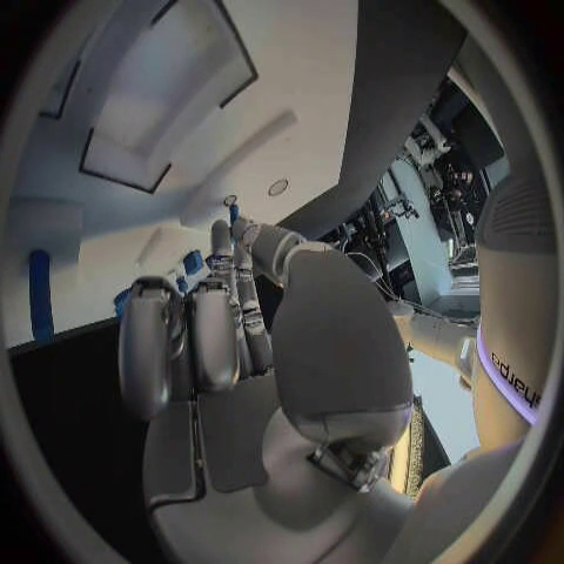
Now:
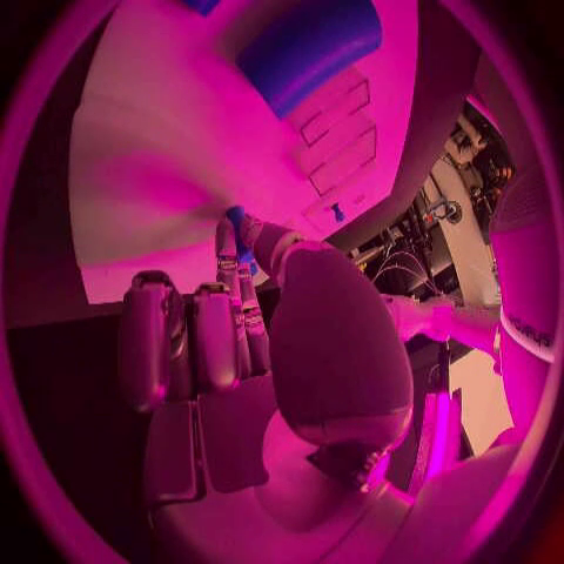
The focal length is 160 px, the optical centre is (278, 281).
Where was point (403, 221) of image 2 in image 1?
[359, 217]
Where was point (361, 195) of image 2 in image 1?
[283, 182]
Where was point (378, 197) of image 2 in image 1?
[319, 187]
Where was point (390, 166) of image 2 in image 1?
[330, 135]
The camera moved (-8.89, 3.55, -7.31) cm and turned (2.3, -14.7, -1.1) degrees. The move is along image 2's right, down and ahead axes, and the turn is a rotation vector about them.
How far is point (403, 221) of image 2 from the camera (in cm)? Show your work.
Same point in image 1: (359, 217)
Lens distortion: too large to triangulate
Estimated depth ≈ 57.2 cm
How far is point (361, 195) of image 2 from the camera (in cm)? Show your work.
Same point in image 1: (283, 182)
Lens distortion: too large to triangulate
Estimated depth ≈ 22.7 cm
